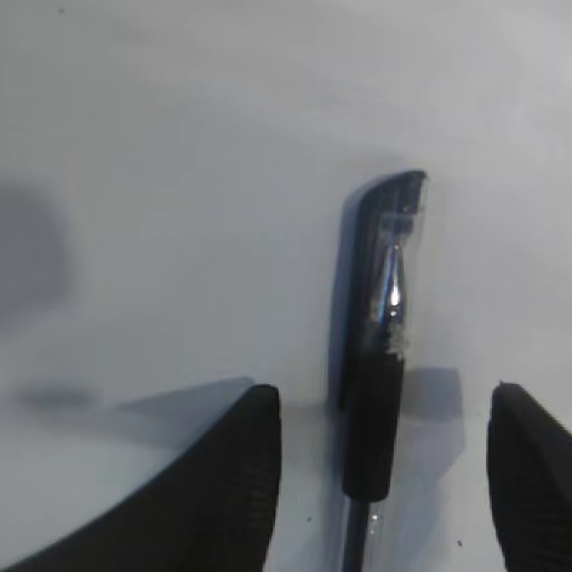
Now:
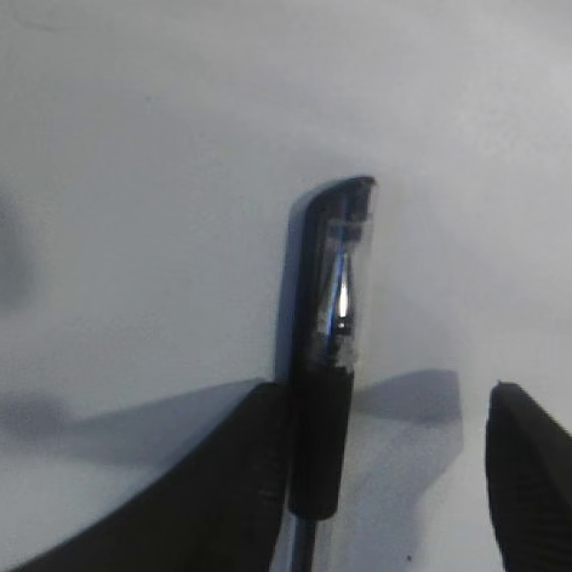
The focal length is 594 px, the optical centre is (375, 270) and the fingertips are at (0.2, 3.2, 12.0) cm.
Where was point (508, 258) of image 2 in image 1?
[547, 257]
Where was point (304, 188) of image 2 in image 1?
[358, 184]
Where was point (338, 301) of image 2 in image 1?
[390, 290]
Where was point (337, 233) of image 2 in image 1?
[389, 225]
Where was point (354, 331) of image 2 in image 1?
[405, 319]
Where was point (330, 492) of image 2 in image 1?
[382, 474]
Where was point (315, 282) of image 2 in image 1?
[368, 274]
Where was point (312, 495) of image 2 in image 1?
[364, 477]
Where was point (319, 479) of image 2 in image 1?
[371, 461]
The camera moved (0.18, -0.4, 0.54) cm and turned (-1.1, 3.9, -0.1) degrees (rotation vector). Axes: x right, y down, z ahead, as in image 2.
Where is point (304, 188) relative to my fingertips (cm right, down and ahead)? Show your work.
Same point in image 1: (358, 184)
Lens distortion: small
Without the rotation = (358, 184) rotated by (1.1, -3.9, 0.1) degrees = (317, 172)
Shift in y = 172 − 188 = -16 px
Pixels from centre = 172 − 270 = -98 px
Depth = (focal length × move down − pixels from centre × move ahead) / shift = (594 × (-0.4) − (-98) × 0.54) / (-16) = (-237.6 − (-52.92)) / (-16) = -184.68 / (-16) = 11.5 cm
Right of the camera = (x − centre x) × depth / focal length = (304 − 375) × 11.5 / 594 = -1.4 cm
Down from the camera = (y − centre y) × depth / focal length = (188 − 270) × 11.5 / 594 = -1.6 cm
Offset = (right, down, depth) − fingertips = (-1.4, -1.6, 11.5) − (0.2, 3.2, 12.0) = (-1.6, -4.8, -0.5) cm
Between the fingers? no
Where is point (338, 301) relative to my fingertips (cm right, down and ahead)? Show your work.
Same point in image 1: (390, 290)
Lens distortion: small
Without the rotation = (390, 290) rotated by (1.1, -3.9, 0.1) degrees = (350, 279)
Shift in y = 279 − 301 = -22 px
Pixels from centre = 279 − 270 = 9 px
Depth = (focal length × move down − pixels from centre × move ahead) / shift = (594 × (-0.4) − 9 × 0.54) / (-22) = (-237.6 − 4.86) / (-22) = -242.46 / (-22) = 11.0 cm
Right of the camera = (x − centre x) × depth / focal length = (338 − 375) × 11.0 / 594 = -0.7 cm
Down from the camera = (y − centre y) × depth / focal length = (301 − 270) × 11.0 / 594 = 0.6 cm
Offset = (right, down, depth) − fingertips = (-0.7, 0.6, 11.0) − (0.2, 3.2, 12.0) = (-0.9, -2.6, -1.0) cm
Between the fingers? no
